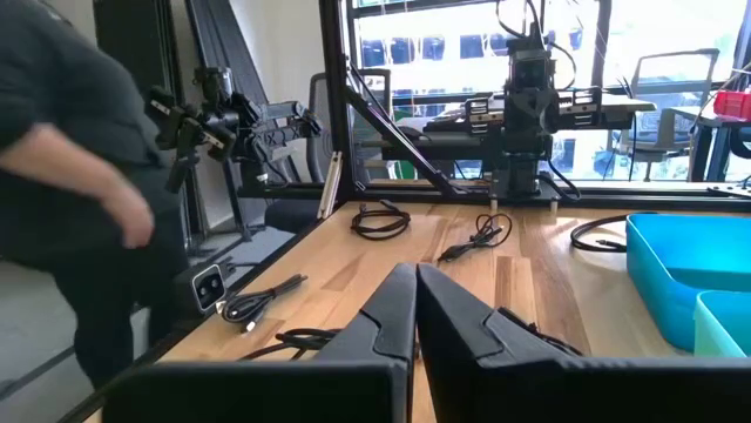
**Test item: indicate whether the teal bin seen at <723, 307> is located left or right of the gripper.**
Right

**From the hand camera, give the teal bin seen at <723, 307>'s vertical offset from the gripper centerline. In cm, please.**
12.5cm down

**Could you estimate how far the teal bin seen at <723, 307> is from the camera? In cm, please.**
Approximately 30.8cm

